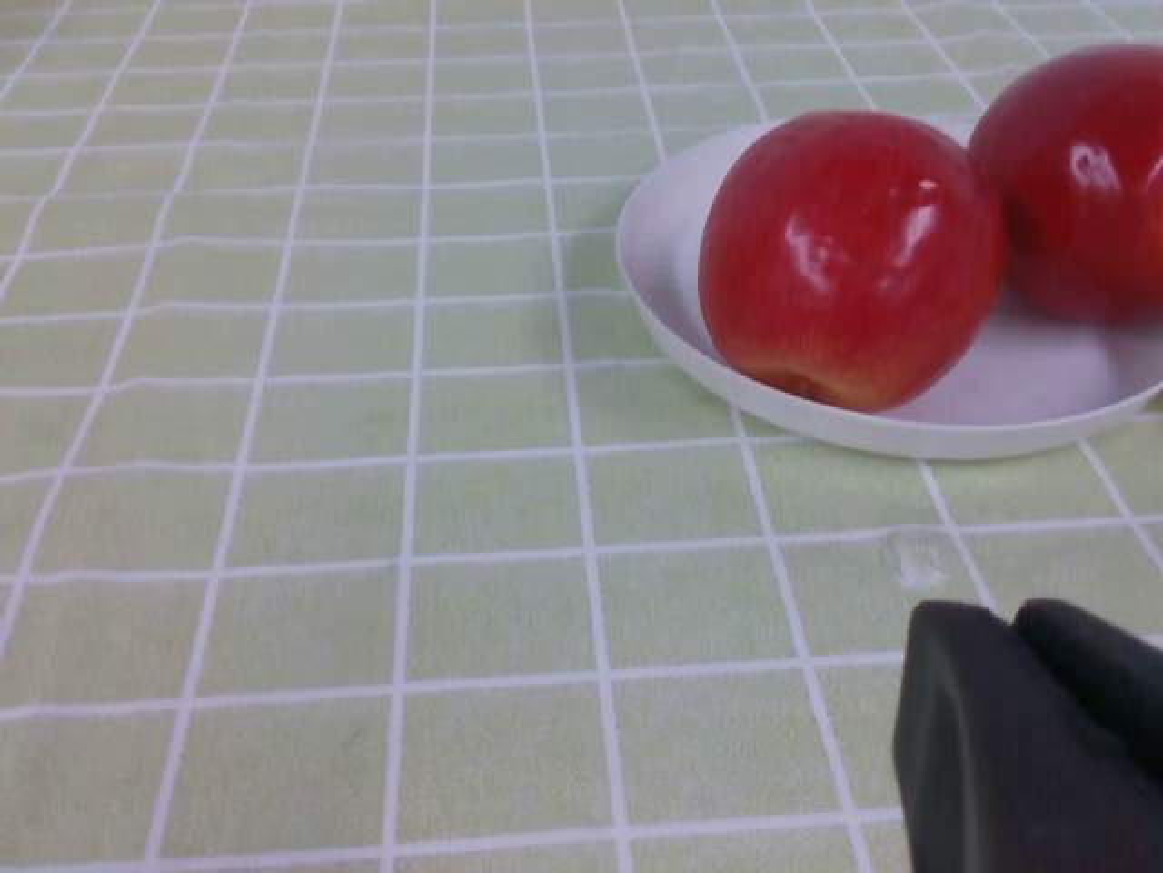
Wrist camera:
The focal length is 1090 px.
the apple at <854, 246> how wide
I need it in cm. 8.0 centimeters
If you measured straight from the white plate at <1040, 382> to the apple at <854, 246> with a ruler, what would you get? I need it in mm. 95 millimeters
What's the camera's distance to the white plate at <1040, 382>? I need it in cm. 33.3 centimeters
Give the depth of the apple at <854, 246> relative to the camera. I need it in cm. 27.6 centimeters
